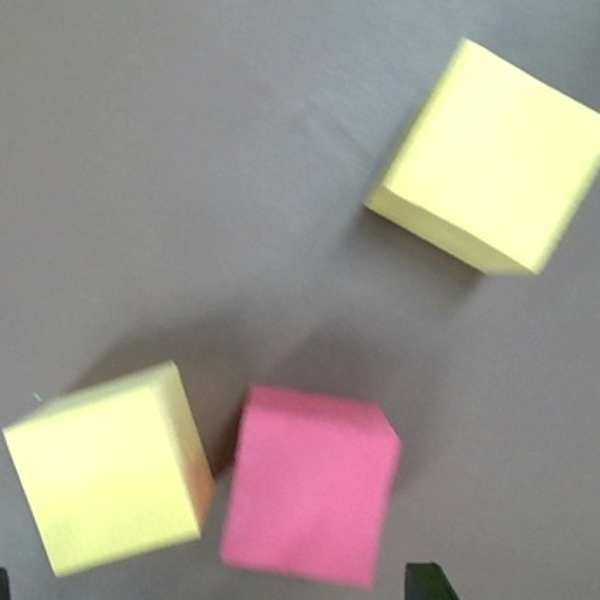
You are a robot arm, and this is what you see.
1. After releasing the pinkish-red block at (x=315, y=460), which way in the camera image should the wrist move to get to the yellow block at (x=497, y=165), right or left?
right
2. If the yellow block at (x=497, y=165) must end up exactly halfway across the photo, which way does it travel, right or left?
left
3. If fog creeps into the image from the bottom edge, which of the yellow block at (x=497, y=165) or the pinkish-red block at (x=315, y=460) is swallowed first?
the pinkish-red block
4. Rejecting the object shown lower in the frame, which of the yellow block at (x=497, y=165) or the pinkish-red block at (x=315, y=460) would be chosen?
the yellow block
